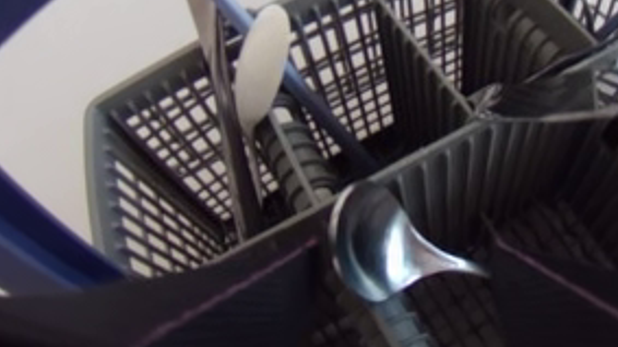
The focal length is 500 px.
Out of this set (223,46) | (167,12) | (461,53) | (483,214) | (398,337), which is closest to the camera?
(398,337)

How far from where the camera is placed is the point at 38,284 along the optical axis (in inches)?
3.30

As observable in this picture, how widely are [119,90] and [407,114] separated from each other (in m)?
0.107

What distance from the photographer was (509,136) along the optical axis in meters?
0.132

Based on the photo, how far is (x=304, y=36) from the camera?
167 mm

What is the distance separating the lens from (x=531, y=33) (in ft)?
0.527

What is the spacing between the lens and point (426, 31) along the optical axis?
19.3 cm

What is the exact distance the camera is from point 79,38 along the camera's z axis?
14.64 inches

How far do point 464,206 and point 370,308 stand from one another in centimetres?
6.0

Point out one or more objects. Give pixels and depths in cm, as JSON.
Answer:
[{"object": "shiny spoon", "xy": [376, 232], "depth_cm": 10.5}]

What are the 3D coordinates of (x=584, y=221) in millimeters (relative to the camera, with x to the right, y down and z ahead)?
(113, 22, 183)

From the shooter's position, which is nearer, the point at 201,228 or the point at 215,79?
the point at 215,79

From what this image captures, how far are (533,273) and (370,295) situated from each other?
0.117 feet

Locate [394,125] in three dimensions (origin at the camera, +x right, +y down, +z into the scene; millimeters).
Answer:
(37, -21, 210)

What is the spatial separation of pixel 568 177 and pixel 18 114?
1.260ft

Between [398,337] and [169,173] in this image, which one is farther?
[169,173]

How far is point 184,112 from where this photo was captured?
0.571 feet

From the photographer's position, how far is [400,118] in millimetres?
200
